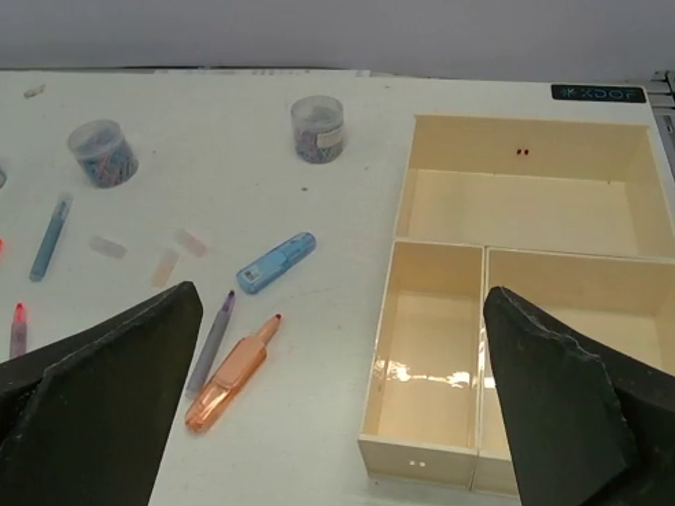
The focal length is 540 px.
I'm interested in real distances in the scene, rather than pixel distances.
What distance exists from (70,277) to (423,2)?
0.515 metres

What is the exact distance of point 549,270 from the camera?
42.3 centimetres

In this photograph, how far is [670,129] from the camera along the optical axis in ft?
1.993

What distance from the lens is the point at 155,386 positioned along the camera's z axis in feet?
0.399

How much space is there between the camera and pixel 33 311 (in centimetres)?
52.7

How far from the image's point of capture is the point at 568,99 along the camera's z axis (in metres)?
0.640

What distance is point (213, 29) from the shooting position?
0.746m

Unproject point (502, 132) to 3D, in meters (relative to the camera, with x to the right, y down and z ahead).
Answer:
(0.166, -0.121, 0.529)

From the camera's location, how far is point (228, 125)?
2.229ft

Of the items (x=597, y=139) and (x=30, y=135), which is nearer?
(x=597, y=139)

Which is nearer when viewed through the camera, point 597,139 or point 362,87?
point 597,139

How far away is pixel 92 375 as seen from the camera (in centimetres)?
9.4

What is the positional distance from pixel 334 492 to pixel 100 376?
0.330 m

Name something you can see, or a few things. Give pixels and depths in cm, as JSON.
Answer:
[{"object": "dark label", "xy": [598, 92], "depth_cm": 64.2}, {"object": "beige tray", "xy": [537, 253], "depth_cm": 41.2}]

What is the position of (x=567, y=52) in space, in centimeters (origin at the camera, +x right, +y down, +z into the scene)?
(29.6, -25.9, 66.9)

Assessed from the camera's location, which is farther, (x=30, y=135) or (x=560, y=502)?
(x=30, y=135)

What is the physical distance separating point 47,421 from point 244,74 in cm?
72.7

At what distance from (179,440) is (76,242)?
0.875ft
